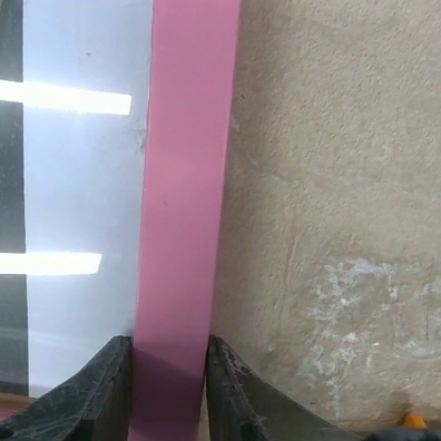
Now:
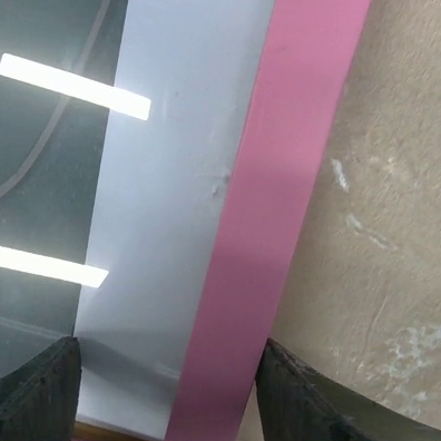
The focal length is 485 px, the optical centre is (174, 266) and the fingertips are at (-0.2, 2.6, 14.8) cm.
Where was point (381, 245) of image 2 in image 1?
[282, 181]
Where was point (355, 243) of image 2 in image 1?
[256, 182]
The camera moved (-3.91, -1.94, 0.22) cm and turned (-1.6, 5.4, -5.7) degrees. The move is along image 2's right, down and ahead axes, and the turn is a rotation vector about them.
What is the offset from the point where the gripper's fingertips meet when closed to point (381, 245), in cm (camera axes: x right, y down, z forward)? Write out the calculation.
In image 1: (282, 181)
Lens distortion: small
Corrected for the turn = (282, 181) rotated by (1.6, -5.4, 5.7) degrees = (244, 177)
Parallax in x = 244 - 381 = -137 px
Pixels from centre = 244 - 174 = 70 px
Depth = (focal length * move right - pixels from centre * move ahead) / parallax = (485 * (-3.91) - 70 * 0.22) / (-137) = (-1896.35 - 15.4) / (-137) = -1911.75 / (-137) = 14.0 cm
Right of the camera = (x - centre x) * depth / focal length = (381 - 174) * 14.0 / 485 = 6.0 cm
Down from the camera = (y - centre y) * depth / focal length = (245 - 266) * 14.0 / 485 = -0.6 cm
From the fingertips = (right, down, depth) - fingertips = (6.0, -0.6, 14.0) - (-0.2, 2.6, 14.8) = (6.2, -3.2, -0.8) cm
Is that point where the fingertips would close? no
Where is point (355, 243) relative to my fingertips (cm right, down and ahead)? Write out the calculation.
In image 1: (256, 182)
Lens distortion: small
Corrected for the turn = (256, 182) rotated by (1.6, -5.4, 5.7) degrees = (218, 175)
Parallax in x = 218 - 355 = -137 px
Pixels from centre = 218 - 174 = 44 px
Depth = (focal length * move right - pixels from centre * move ahead) / parallax = (485 * (-3.91) - 44 * 0.22) / (-137) = (-1896.35 - 9.68) / (-137) = -1906.03 / (-137) = 13.9 cm
Right of the camera = (x - centre x) * depth / focal length = (355 - 174) * 13.9 / 485 = 5.2 cm
Down from the camera = (y - centre y) * depth / focal length = (243 - 266) * 13.9 / 485 = -0.7 cm
From the fingertips = (right, down, depth) - fingertips = (5.2, -0.7, 13.9) - (-0.2, 2.6, 14.8) = (5.4, -3.3, -0.9) cm
Is that point where the fingertips would close? no
